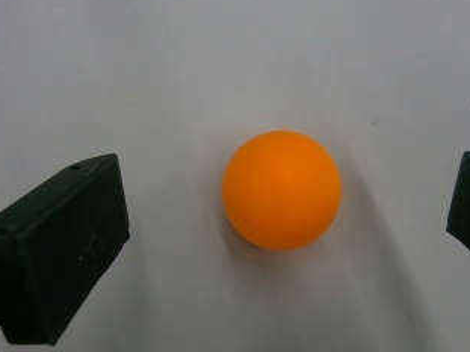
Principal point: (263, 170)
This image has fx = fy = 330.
In m, what is the displacement from the camera's optical center to the orange ball? Use the axes x right, y down, z forward. (0.006, 0.006, 0.100)
